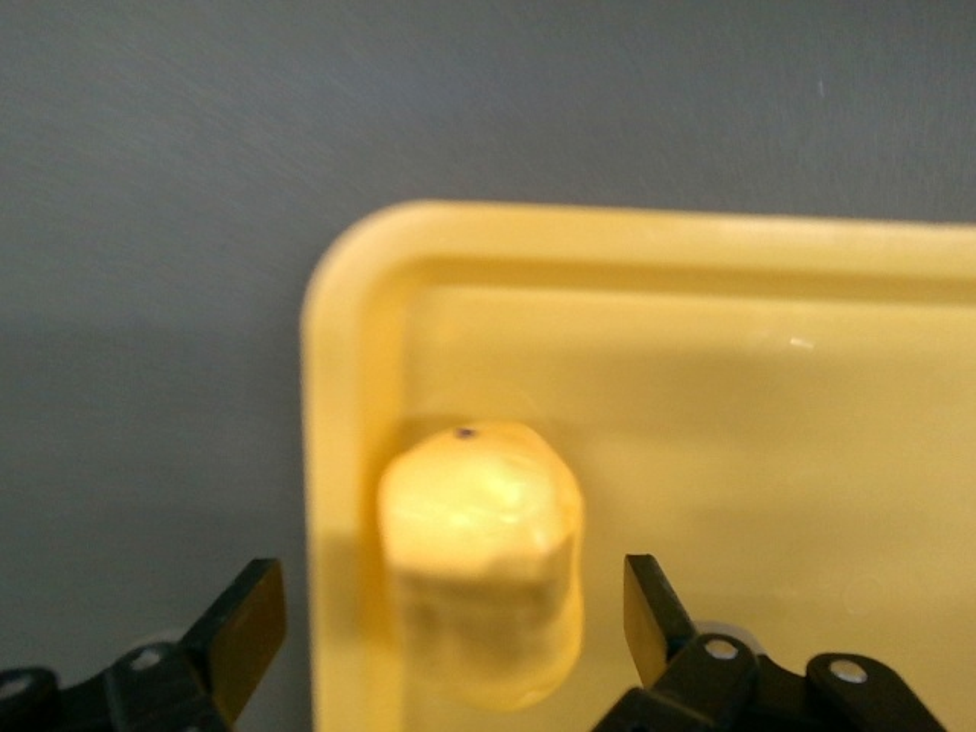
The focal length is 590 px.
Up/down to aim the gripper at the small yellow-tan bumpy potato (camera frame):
up
